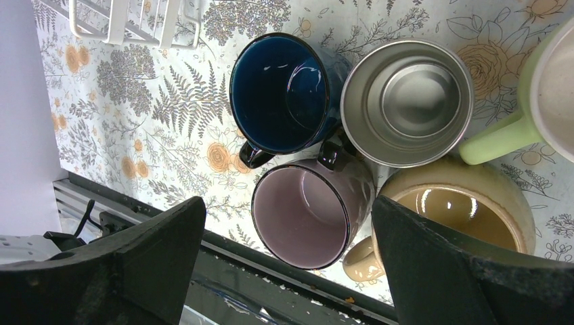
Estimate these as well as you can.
**Question:** Using column numbers that increase to the right, is the column of the glossy navy mug at 290,74 the smaller number compared with the tan mug at 457,185?
**Answer:** yes

**Question:** To crop the tan mug at 457,185 out of the photo while keeping the glossy navy mug at 290,74, which edge should you trim from: bottom or top?
**Answer:** bottom

**Question:** Suppose two copies of the tan mug at 457,185 slid sideways at the same speed in opposite directions. Which way, right or left, is the one that exits the photo first going?
**Answer:** right

**Question:** With equal real widths, which would appear narrower in the image: the glossy navy mug at 290,74 or the tan mug at 457,185?
**Answer:** the glossy navy mug

**Question:** If you slide a card upward over the picture from the bottom, which of the tan mug at 457,185 or the glossy navy mug at 290,74 disappears later?
**Answer:** the glossy navy mug

**Question:** Suppose you list the objects from nearest to farthest relative to the camera. Is the glossy navy mug at 290,74 listed later than the tan mug at 457,185?
**Answer:** yes

